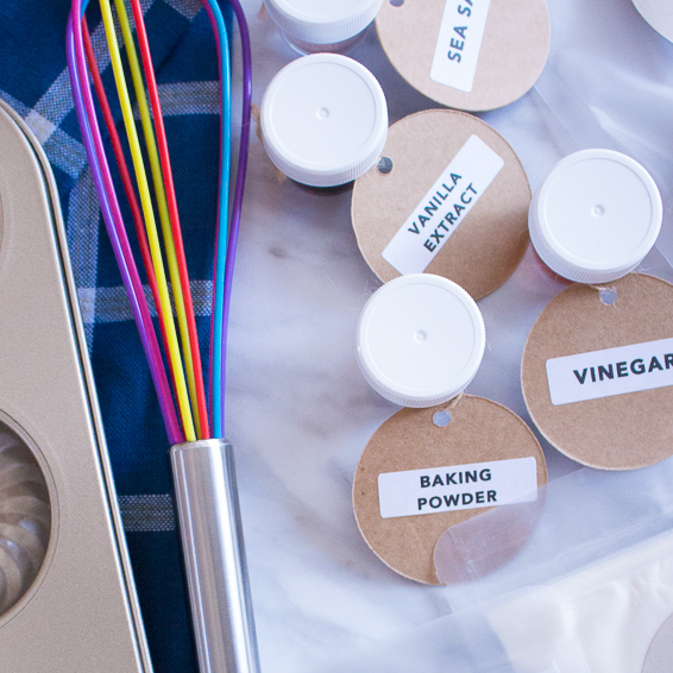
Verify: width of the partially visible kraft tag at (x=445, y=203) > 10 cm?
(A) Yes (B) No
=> B
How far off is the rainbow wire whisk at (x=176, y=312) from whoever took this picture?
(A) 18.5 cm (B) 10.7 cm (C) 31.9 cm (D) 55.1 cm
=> C
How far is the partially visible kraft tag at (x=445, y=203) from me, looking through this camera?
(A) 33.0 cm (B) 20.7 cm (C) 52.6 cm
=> A
